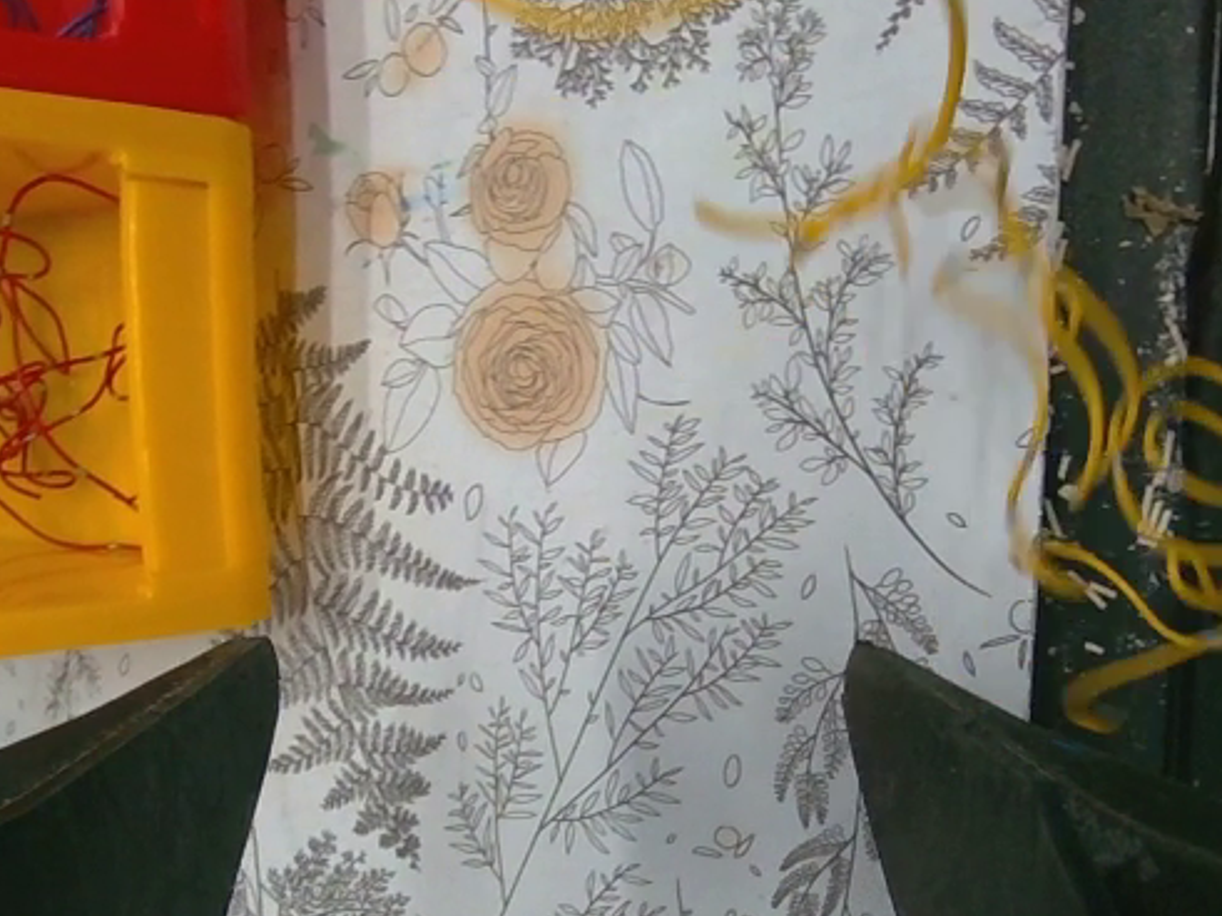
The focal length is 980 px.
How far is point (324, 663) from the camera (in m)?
0.269
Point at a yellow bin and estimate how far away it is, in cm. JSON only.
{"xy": [182, 501], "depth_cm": 23.0}
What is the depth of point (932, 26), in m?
0.189
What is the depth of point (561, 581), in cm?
23.7
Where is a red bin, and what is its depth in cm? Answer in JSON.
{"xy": [133, 23], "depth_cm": 21.1}
